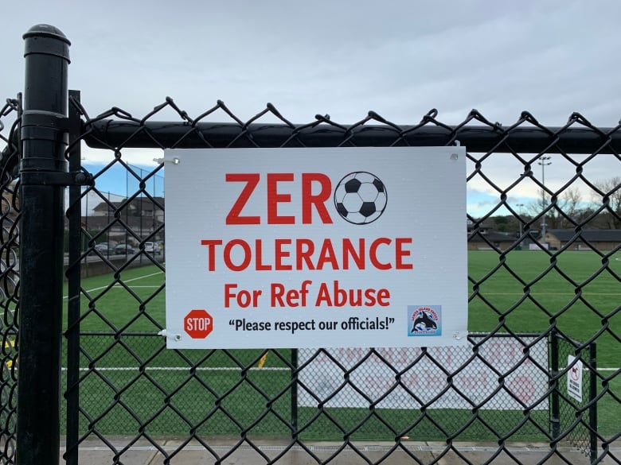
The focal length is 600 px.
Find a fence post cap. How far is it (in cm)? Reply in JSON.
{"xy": [46, 32], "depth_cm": 89.2}
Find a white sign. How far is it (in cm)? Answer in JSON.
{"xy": [315, 247], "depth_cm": 93.6}
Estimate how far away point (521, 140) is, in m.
0.969
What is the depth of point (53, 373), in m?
0.906
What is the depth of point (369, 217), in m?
0.938
